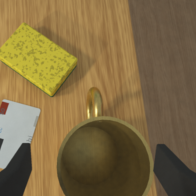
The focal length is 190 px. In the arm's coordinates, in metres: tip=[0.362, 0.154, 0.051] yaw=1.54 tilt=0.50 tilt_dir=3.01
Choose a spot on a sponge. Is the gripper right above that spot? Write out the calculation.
Sponge: pixel (37, 59)
Where the gripper would land: (79, 148)
Gap right in the picture ~ -0.058 m
Gap up in the picture ~ 0.114 m
Picture right, in the arm's axes = (cos(yaw), sin(yaw)) = (cos(1.54), sin(1.54)) = (0.031, 1.000)
Picture up, in the arm's axes = (-sin(yaw), cos(yaw)) = (-1.000, 0.031)
Move = gap right * picture right + gap up * picture up = -0.058 * (0.031, 1.000) + 0.114 * (-1.000, 0.031) = (-0.116, -0.054) m
Target = tip + move = (0.362, 0.154) + (-0.116, -0.054) = (0.246, 0.100) m
Length of the move = sqrt((-0.116)**2 + (-0.054)**2) = 0.128 m
Lined up (within 0.02 m)? 0.128 >= 0.02, so no
